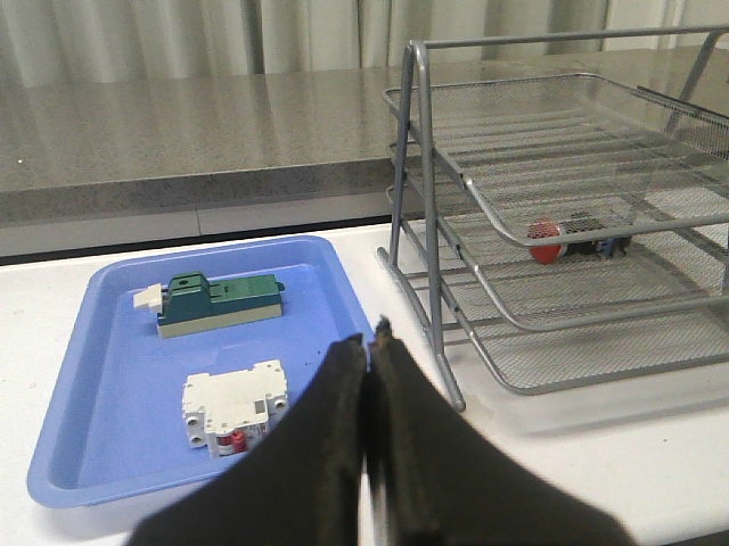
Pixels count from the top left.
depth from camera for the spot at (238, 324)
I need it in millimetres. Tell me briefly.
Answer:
The camera is separated from the spot at (238, 324) by 564 millimetres.
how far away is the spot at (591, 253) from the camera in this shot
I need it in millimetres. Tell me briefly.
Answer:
The distance between the lens and the spot at (591, 253) is 626 millimetres.
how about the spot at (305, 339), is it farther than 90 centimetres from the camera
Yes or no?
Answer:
No
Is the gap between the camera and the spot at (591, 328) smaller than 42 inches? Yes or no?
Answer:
Yes
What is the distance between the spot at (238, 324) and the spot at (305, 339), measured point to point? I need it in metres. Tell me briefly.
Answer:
Going straight from the spot at (238, 324) to the spot at (305, 339) covers 0.074 metres.
